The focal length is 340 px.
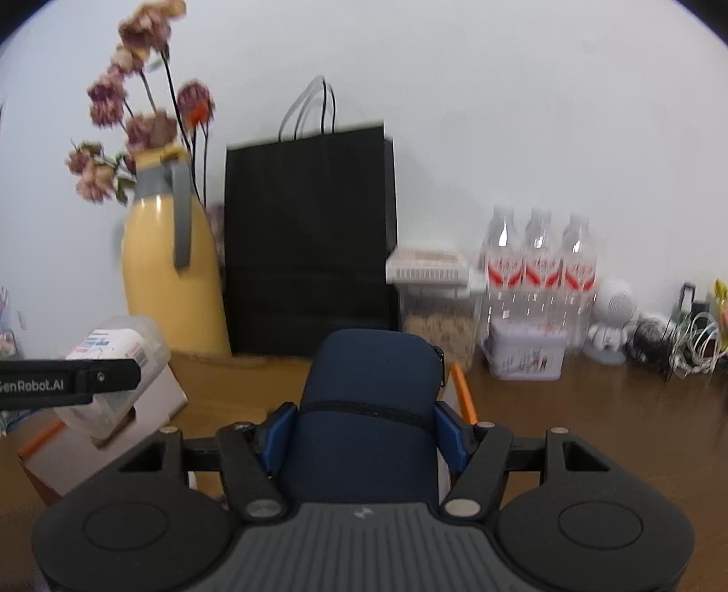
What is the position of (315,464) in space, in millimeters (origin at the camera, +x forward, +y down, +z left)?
(107, 46, 17)

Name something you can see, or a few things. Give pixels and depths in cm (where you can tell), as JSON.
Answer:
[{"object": "clear food container", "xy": [437, 314]}, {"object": "dark blue zip pouch", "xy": [369, 401], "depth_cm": 12.4}, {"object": "small tin", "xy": [523, 351], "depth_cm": 41.0}]

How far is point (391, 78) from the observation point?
17.41 inches

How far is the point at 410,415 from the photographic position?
12.2 cm

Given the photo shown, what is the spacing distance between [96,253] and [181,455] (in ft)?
3.098

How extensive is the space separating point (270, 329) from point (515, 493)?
0.401 metres

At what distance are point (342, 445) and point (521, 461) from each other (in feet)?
0.193

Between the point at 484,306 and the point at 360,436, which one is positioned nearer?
the point at 360,436

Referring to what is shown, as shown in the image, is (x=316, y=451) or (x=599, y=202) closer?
(x=316, y=451)

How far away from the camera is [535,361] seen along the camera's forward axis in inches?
16.18

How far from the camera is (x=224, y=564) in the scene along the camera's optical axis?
0.128 ft

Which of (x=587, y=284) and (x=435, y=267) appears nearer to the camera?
(x=435, y=267)

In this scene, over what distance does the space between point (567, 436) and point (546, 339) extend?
0.370 meters

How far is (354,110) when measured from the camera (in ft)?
1.557

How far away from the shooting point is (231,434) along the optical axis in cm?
9.0

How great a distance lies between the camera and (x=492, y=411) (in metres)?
0.355

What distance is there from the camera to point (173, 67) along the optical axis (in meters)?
0.481

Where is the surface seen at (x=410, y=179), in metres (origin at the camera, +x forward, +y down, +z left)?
(0.499, -0.237, -0.071)
